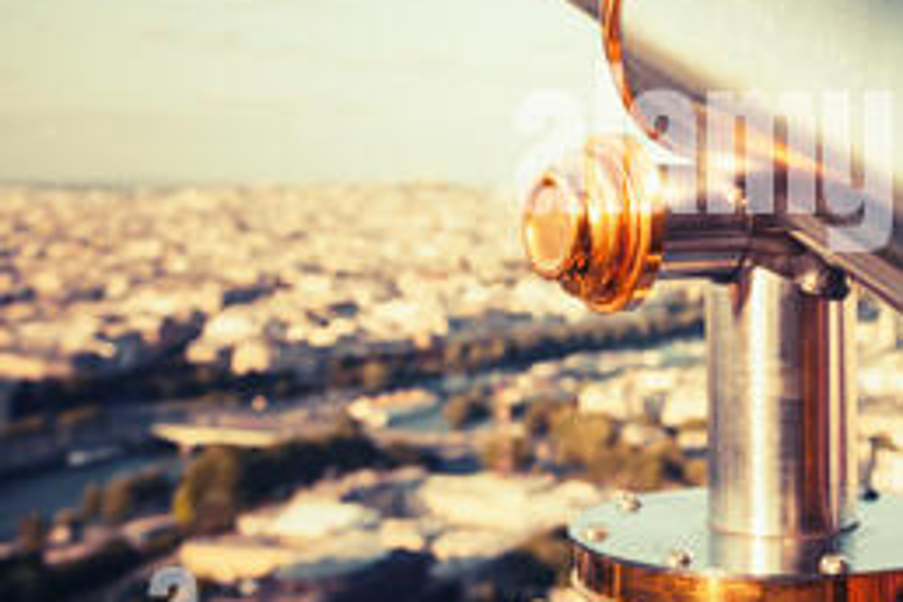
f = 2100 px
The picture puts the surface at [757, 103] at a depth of thirty-nine inches.
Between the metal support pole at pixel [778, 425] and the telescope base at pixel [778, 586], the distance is three inches.
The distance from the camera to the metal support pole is thirty-nine inches.
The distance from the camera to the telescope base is thirty-seven inches.
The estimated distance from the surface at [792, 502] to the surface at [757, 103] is eight inches.
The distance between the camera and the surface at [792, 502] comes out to thirty-nine inches.
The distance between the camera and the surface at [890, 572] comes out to thirty-eight inches.
